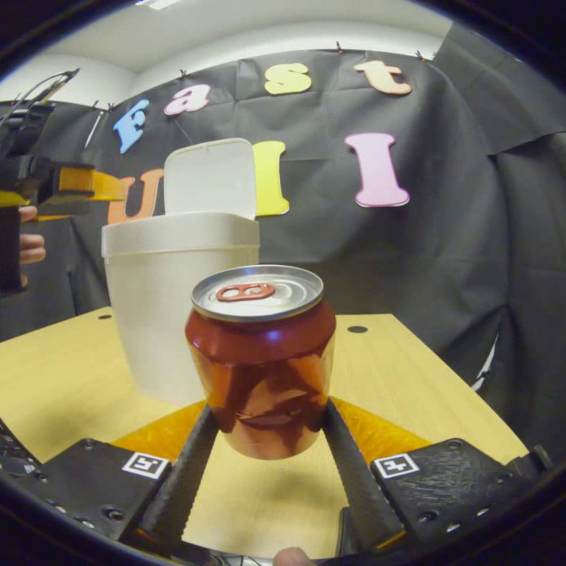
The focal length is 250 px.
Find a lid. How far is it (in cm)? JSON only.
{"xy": [251, 293], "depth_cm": 9.3}
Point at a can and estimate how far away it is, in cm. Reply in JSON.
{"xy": [259, 331], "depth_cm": 8.1}
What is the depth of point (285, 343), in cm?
8.1
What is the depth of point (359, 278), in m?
0.735
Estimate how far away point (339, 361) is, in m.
0.466
